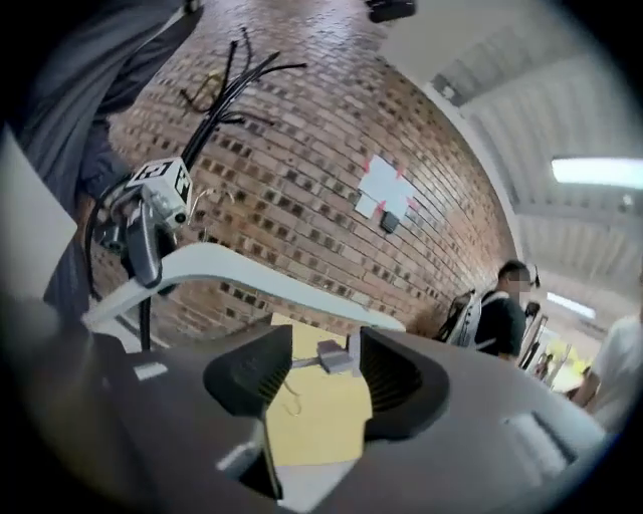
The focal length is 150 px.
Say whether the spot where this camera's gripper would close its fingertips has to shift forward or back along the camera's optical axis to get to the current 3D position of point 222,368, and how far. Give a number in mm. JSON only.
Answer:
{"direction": "back", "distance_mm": 64}

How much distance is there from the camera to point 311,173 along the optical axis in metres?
0.632

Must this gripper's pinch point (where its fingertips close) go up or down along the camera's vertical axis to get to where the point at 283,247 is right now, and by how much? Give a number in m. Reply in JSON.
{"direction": "up", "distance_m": 0.079}

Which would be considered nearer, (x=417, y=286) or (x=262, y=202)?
(x=262, y=202)

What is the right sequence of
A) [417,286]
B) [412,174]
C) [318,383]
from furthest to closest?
[417,286], [412,174], [318,383]

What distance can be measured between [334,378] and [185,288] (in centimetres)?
79.8

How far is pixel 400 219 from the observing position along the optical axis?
0.770 metres

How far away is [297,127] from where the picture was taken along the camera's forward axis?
57.7 cm

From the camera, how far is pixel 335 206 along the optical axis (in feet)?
2.238

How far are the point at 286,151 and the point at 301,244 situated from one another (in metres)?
0.426

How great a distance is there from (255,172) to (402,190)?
2.403ft

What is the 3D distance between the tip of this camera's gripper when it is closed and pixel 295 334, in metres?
0.630

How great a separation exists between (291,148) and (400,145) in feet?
1.934

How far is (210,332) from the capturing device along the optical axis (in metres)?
0.657

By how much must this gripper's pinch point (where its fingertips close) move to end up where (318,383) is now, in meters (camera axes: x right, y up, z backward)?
(-0.019, -0.394, -0.321)

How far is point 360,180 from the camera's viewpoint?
0.684 meters

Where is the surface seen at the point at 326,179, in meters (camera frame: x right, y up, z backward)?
(-0.002, 0.336, -0.650)

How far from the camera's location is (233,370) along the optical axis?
1.89 inches

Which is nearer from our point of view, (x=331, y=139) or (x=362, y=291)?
(x=331, y=139)

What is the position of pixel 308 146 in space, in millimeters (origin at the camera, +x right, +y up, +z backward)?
(-79, 485, -605)

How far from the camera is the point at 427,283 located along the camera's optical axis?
910 mm

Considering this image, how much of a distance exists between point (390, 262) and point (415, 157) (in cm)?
63.8

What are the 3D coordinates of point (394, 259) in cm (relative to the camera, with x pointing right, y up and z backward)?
(37.7, -3.4, -80.7)

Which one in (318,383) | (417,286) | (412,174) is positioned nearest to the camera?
(318,383)

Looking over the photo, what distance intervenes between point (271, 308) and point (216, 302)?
282 millimetres

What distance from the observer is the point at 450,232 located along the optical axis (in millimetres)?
883

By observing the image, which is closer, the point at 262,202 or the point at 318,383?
the point at 318,383
